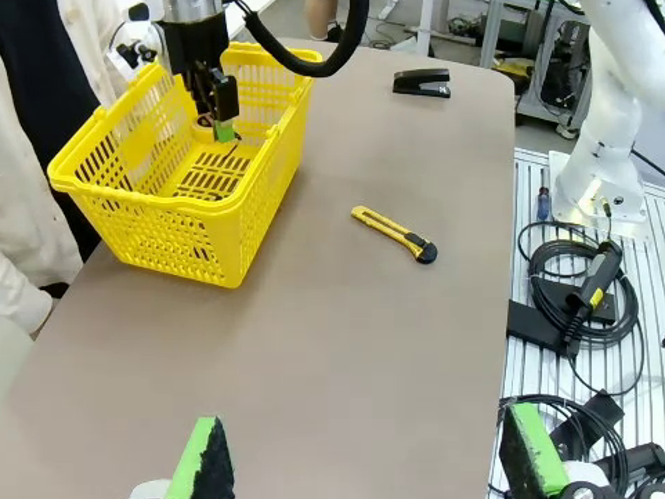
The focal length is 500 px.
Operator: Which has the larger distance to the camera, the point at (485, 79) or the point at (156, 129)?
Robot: The point at (485, 79).
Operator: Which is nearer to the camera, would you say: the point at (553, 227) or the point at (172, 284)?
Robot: The point at (172, 284).
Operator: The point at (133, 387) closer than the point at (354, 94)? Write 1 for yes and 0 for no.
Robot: 1
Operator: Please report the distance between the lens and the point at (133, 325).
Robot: 61 centimeters.
